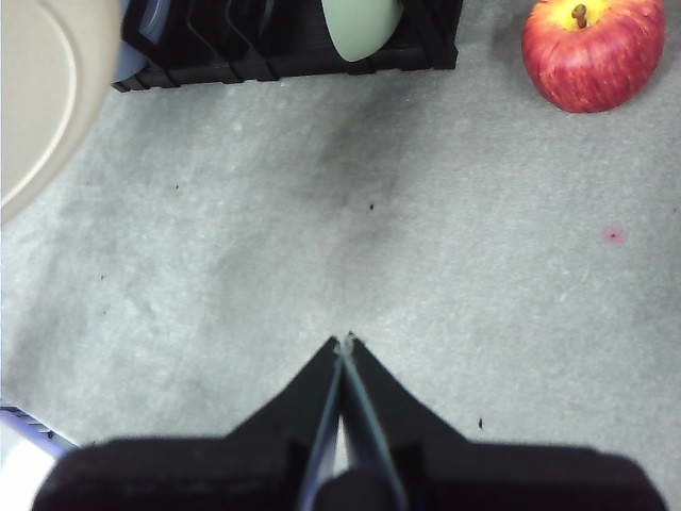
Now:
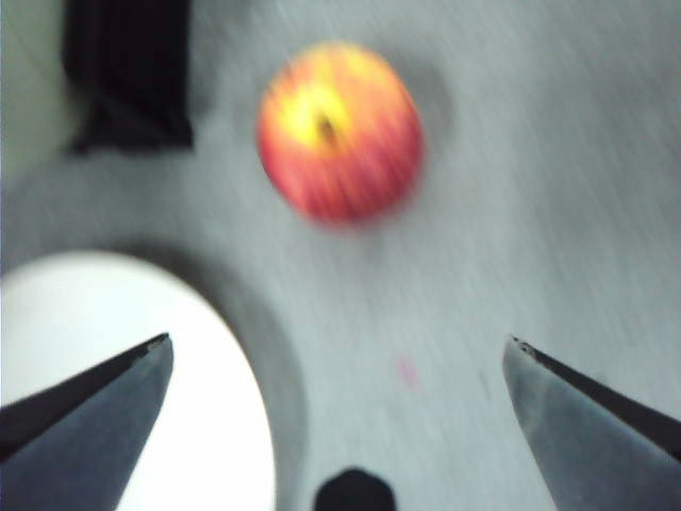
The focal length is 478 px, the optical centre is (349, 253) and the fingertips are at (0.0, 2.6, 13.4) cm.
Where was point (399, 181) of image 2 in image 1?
[643, 65]
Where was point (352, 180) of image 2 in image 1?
[603, 57]
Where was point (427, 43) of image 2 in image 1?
out of view
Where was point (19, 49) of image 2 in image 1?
out of view
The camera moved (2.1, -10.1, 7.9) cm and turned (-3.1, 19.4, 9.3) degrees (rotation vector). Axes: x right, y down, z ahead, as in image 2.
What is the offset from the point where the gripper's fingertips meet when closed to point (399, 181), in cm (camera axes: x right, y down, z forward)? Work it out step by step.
Same point in image 1: (643, 65)
Lens distortion: small
With the camera's turn undone = (643, 65) rotated by (3.1, -19.4, -9.3) degrees = (426, 31)
Disparity in y = 31 − 181 = -150 px
Pixels from centre = 31 − 253 = -222 px
Depth = (focal length × move down − pixels from centre × move ahead) ÷ disparity = (478 × (-10.1) − (-222) × 7.9) ÷ (-150) = (-4827.8 − (-1753.8)) ÷ (-150) = -3074 ÷ (-150) = 20.5 cm
Right of the camera = (x − centre x) × depth ÷ focal length = (399 − 349) × 20.5 ÷ 478 = 2.1 cm
Down from the camera = (y − centre y) × depth ÷ focal length = (181 − 253) × 20.5 ÷ 478 = -3.1 cm
From the fingertips = (right, down, depth) − fingertips = (2.1, -3.1, 20.5) − (0.0, 2.6, 13.4) = (2.1, -5.7, 7.1) cm
Between the fingers? no
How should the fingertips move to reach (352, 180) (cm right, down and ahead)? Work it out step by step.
Same point in image 1: (603, 57)
Lens distortion: small
With the camera's turn undone = (603, 57) rotated by (3.1, -19.4, -9.3) degrees = (392, 24)
Disparity in y = 24 − 180 = -156 px
Pixels from centre = 24 − 253 = -229 px
Depth = (focal length × move down − pixels from centre × move ahead) ÷ disparity = (478 × (-10.1) − (-229) × 7.9) ÷ (-156) = (-4827.8 − (-1809.1)) ÷ (-156) = -3018.7 ÷ (-156) = 19.4 cm
Right of the camera = (x − centre x) × depth ÷ focal length = (352 − 349) × 19.4 ÷ 478 = 0.1 cm
Down from the camera = (y − centre y) × depth ÷ focal length = (180 − 253) × 19.4 ÷ 478 = -3.0 cm
From the fingertips = (right, down, depth) − fingertips = (0.1, -3.0, 19.4) − (0.0, 2.6, 13.4) = (0.1, -5.6, 6.0) cm
Between the fingers? no
